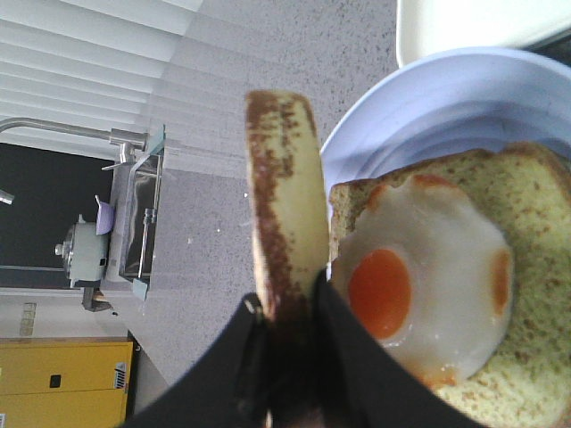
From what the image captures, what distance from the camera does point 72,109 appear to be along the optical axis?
4.286 ft

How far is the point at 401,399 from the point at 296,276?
0.041 meters

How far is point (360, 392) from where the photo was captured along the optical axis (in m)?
0.070

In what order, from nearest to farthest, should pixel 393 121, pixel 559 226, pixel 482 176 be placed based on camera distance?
pixel 559 226 < pixel 482 176 < pixel 393 121

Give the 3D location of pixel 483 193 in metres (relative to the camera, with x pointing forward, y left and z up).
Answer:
(0.161, -0.073, 0.004)

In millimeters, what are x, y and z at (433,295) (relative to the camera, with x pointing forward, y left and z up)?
(167, -57, -35)

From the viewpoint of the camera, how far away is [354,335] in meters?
0.090

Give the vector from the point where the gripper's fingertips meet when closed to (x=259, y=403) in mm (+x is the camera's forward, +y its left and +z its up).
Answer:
(-26, 8, -9)

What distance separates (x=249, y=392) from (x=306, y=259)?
0.037m

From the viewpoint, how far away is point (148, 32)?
88.3cm

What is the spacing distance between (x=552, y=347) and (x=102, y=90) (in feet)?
4.030

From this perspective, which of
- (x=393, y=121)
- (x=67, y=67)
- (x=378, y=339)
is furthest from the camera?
(x=67, y=67)

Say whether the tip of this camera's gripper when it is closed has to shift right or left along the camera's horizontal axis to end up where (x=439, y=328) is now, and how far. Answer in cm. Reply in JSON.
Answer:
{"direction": "right", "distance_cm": 5.5}

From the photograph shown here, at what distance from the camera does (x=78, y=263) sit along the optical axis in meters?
1.735

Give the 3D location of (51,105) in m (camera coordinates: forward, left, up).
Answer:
(1.284, 0.670, 0.284)

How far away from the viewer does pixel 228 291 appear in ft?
1.534

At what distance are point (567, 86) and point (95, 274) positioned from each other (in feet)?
6.164

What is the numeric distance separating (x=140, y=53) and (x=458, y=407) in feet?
3.205

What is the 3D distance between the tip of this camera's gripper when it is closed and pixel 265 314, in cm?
1.4

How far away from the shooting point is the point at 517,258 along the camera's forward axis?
14.7cm

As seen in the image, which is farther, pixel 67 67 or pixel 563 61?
pixel 67 67

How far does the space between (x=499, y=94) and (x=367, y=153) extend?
88 mm

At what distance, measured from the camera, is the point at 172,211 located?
77.4 cm

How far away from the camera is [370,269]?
7.80 inches

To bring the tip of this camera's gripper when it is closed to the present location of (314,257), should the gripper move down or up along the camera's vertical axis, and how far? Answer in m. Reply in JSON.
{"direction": "up", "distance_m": 0.019}

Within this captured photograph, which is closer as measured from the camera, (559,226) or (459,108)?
(559,226)

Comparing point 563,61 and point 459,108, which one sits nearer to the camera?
point 563,61
